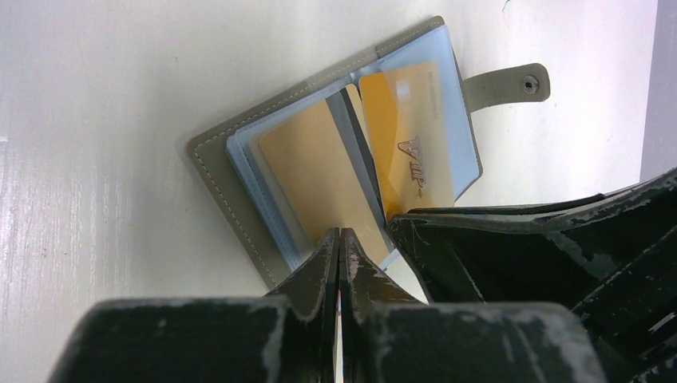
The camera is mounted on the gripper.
the surface at column 487, row 176 range from camera - 244 millimetres
the surface at column 618, row 349 vs the surface at column 141, row 134 closest - the surface at column 618, row 349
line length the surface at column 131, row 41 to the surface at column 141, row 134 - 30 millimetres
lens-to-surface at column 131, row 41 distance - 112 millimetres
the surface at column 650, row 317 distance to camera - 82 millimetres
